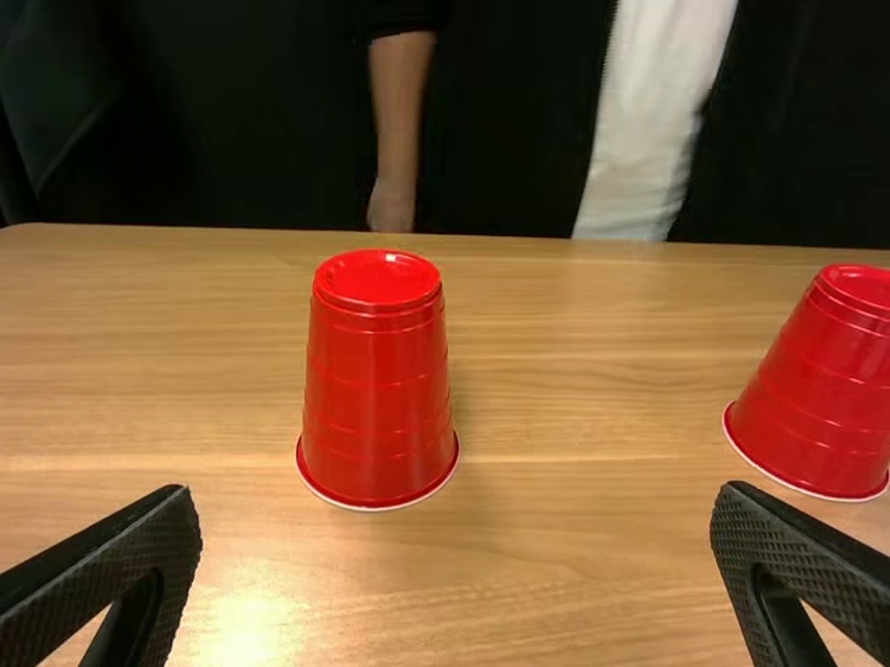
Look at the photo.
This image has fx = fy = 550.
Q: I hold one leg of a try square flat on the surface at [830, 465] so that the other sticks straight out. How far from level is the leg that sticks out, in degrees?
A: 10°
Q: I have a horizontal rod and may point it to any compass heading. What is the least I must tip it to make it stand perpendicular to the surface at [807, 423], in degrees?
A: 10°
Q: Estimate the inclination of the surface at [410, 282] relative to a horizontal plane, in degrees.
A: 2°
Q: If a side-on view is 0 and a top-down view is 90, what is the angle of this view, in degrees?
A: 31°
